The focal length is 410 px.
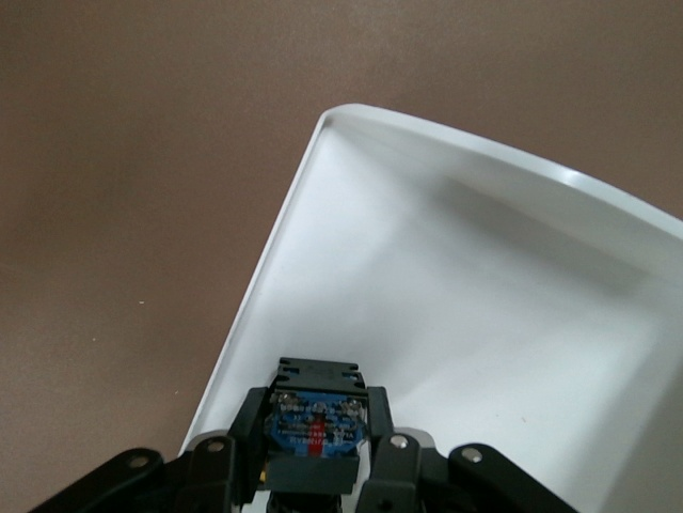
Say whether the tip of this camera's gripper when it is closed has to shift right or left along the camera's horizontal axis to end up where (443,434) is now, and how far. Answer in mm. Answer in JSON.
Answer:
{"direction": "right", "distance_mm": 54}

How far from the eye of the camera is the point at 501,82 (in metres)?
0.238

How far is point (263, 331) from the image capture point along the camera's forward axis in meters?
0.159

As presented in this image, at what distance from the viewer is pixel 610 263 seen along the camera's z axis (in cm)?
16.2

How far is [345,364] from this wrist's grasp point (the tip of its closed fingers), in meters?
0.021

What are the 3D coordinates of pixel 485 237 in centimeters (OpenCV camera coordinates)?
(5.5, -0.8, 16.1)

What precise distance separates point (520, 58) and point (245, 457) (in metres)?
0.247

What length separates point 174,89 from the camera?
0.721 feet

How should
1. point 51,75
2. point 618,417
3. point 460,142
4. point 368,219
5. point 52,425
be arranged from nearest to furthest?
point 460,142
point 368,219
point 618,417
point 51,75
point 52,425

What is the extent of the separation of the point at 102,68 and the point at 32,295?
130mm

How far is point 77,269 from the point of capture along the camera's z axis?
0.229m

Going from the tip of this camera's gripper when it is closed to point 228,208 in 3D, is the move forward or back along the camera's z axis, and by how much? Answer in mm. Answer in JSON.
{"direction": "forward", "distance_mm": 69}

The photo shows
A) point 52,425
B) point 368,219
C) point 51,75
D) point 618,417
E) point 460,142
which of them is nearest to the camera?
point 460,142

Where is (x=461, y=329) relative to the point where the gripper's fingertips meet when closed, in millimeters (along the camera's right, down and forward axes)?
(59, -30, 7)

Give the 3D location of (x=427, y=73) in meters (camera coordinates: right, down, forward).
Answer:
(0.047, -0.105, 0.233)

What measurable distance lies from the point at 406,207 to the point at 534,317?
73mm

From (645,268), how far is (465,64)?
144 mm

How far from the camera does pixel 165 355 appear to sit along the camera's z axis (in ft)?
0.794

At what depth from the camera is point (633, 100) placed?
0.814ft

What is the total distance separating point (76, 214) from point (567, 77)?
29.1 cm

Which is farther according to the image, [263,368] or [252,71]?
[252,71]

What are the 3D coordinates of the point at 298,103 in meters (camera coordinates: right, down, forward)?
(-0.025, -0.086, 0.228)

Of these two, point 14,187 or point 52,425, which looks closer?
point 14,187

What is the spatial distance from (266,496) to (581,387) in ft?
0.460

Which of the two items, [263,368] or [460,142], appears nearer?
[460,142]

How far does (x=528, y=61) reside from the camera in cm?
23.8

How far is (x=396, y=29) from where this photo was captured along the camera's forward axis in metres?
0.227
